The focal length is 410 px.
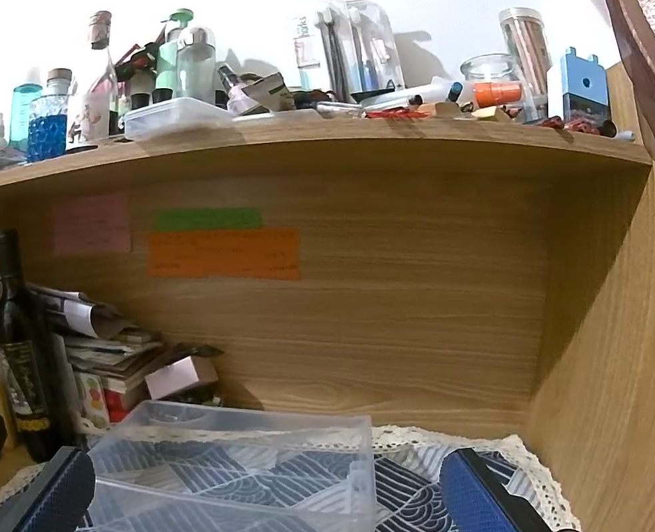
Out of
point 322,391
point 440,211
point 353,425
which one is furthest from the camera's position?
point 322,391

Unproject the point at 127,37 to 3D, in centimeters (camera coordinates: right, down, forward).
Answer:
(-28.0, -36.4, 50.4)

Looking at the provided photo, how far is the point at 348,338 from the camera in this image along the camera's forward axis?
1.674 feet

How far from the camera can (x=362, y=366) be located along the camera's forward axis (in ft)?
1.681

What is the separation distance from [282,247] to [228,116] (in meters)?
0.234

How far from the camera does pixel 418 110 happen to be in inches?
10.87

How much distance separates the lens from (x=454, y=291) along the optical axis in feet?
1.603

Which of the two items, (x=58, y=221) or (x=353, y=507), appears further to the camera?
(x=58, y=221)

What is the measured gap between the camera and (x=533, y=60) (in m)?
0.374

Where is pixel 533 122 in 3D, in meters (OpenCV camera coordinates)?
(0.151, -0.109, 0.262)

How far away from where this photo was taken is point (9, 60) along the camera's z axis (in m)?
0.523

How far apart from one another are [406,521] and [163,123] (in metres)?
0.401

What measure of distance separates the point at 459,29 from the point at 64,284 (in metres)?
0.679

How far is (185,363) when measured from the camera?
46.6 cm

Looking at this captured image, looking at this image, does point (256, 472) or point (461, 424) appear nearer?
point (256, 472)

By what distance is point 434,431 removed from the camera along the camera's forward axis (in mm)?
507

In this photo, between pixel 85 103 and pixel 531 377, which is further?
pixel 531 377

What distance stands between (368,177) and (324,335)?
0.662 ft

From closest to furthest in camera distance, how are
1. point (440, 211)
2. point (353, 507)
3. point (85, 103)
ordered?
1. point (85, 103)
2. point (353, 507)
3. point (440, 211)

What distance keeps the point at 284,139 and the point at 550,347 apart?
385mm

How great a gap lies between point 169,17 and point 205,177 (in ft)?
0.729

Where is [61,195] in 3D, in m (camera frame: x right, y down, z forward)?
(-0.386, -0.122, 0.517)

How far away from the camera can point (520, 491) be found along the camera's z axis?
0.354 m
